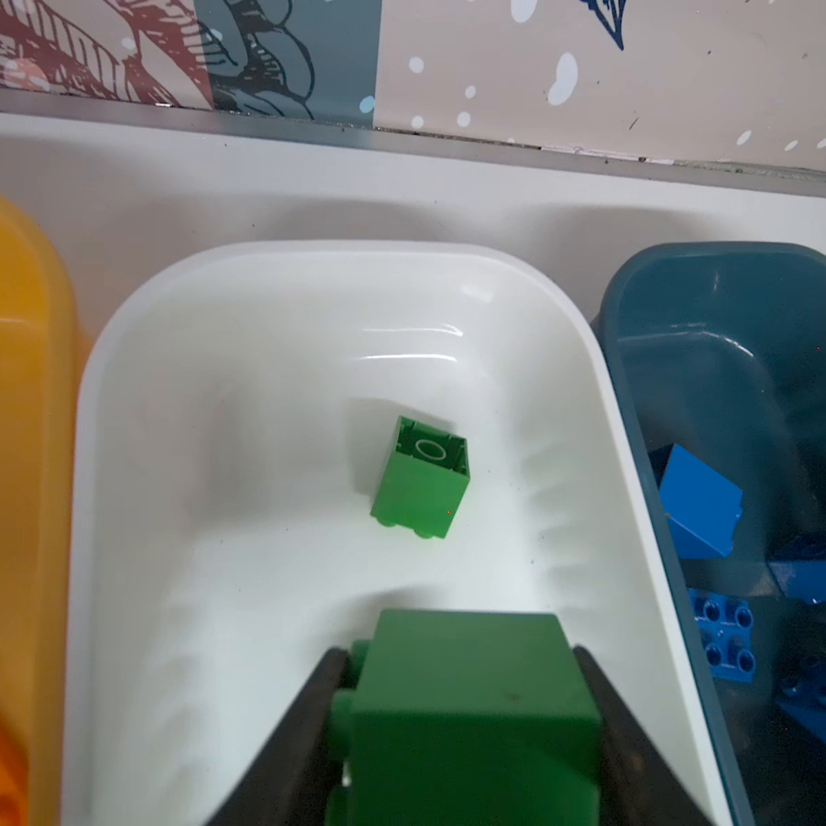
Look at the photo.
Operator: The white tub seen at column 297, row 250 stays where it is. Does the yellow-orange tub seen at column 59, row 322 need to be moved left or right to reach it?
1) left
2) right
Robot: 2
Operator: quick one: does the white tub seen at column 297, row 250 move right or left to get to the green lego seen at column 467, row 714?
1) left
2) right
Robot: 2
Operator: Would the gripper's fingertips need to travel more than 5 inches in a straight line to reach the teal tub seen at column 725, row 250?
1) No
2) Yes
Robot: 2
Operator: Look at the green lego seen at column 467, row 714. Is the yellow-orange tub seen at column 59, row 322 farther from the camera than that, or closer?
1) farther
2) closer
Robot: 1
